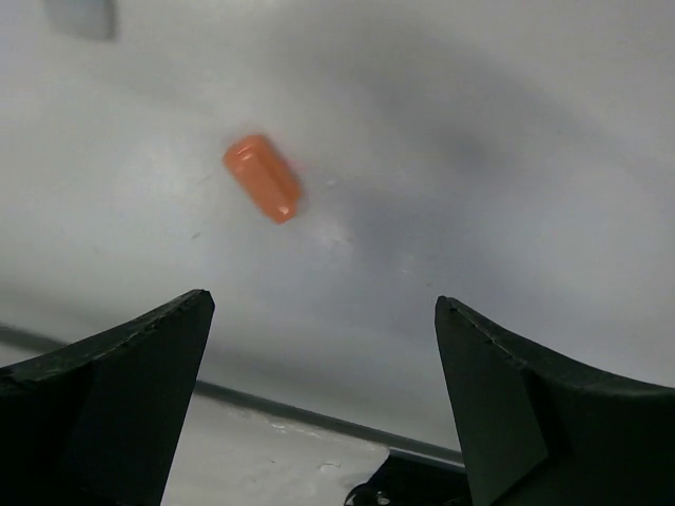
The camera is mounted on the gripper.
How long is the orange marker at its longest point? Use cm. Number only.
4.6

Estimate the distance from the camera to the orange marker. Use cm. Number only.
21.0

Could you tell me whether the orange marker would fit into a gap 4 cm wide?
Yes

